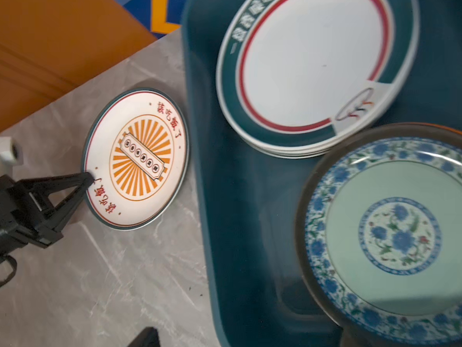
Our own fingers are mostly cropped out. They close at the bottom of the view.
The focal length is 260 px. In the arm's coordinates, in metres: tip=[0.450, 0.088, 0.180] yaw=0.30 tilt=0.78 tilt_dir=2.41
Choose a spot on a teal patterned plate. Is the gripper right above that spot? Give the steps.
Teal patterned plate: pixel (419, 231)
Spot straight below the gripper: (321, 285)
Offset right in the image ≈ 0.072 m
Offset up in the image ≈ 0.040 m
Image right, in the arm's axes = (cos(yaw), sin(yaw)) = (cos(0.30), sin(0.30)) = (0.955, 0.296)
Image up, in the arm's axes = (-sin(yaw), cos(yaw)) = (-0.296, 0.955)
Move = offset right × image right + offset up × image up = 0.072 × (0.955, 0.296) + 0.040 × (-0.296, 0.955) = (0.057, 0.060) m
Goal = tip + move = (0.450, 0.088) + (0.057, 0.060) = (0.507, 0.148) m
Length of the move = √(0.057² + 0.060²) = 0.083 m
Lined up (within 0.02 m)? 0.083 ≥ 0.02, so no
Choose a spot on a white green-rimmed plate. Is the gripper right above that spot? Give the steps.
White green-rimmed plate: pixel (321, 40)
Spot straight below the gripper: (321, 285)
Offset right in the image ≈ 0.010 m
Offset up in the image ≈ 0.212 m
Image right, in the arm's axes = (cos(yaw), sin(yaw)) = (cos(0.30), sin(0.30)) = (0.955, 0.296)
Image up, in the arm's axes = (-sin(yaw), cos(yaw)) = (-0.296, 0.955)
Move = offset right × image right + offset up × image up = 0.010 × (0.955, 0.296) + 0.212 × (-0.296, 0.955) = (-0.053, 0.205) m
Goal = tip + move = (0.450, 0.088) + (-0.053, 0.205) = (0.397, 0.293) m
Length of the move = √((-0.053)² + 0.205²) = 0.212 m
Lined up (within 0.02 m)? 0.212 ≥ 0.02, so no
